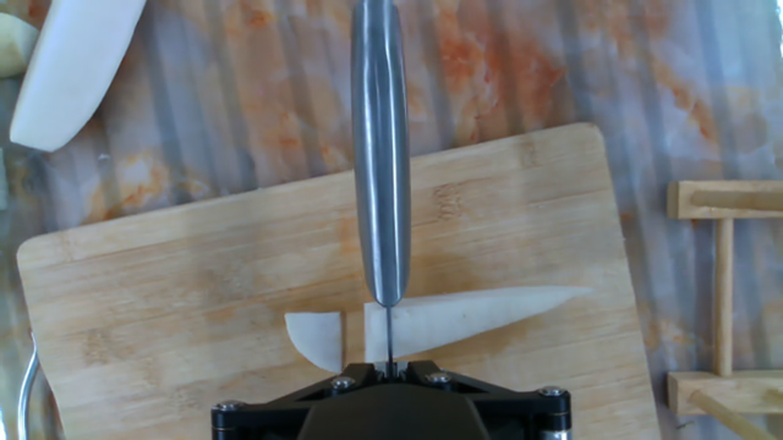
What gripper opening do I need for the white radish located at (313,329)? Roughly is fine.

28mm

